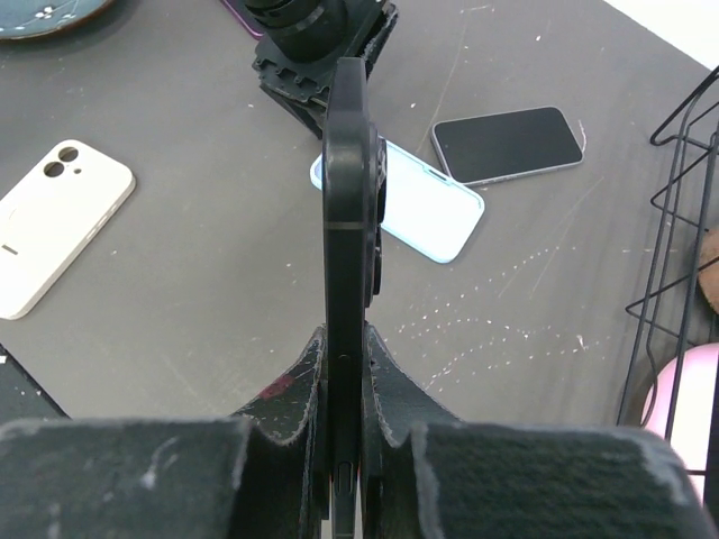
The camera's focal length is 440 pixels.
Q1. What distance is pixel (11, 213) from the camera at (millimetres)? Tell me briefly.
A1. Measured from the camera, pixel (11, 213) is 349 mm away.

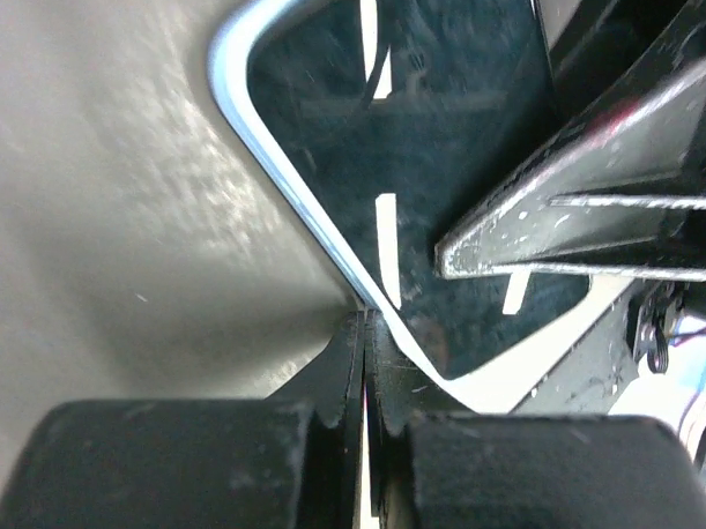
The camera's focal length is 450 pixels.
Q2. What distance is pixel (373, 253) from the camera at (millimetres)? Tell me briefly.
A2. Measured from the camera, pixel (373, 253) is 137 mm away.

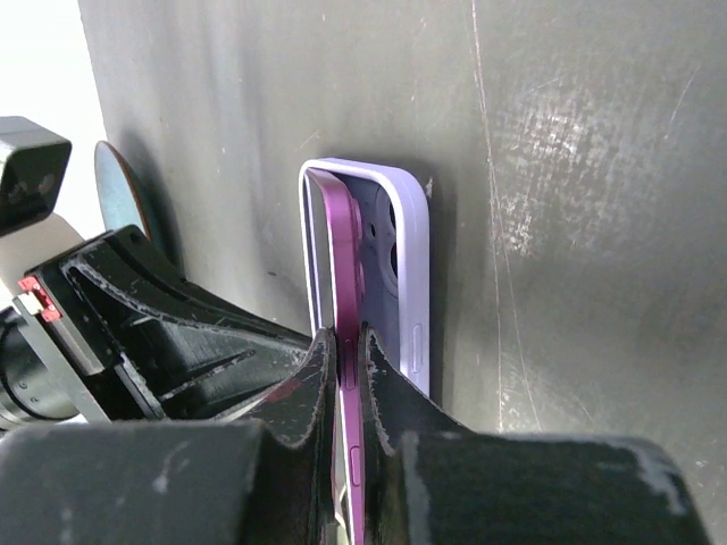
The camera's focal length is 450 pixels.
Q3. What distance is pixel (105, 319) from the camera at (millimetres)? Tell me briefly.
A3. Measured from the camera, pixel (105, 319) is 194 mm away.

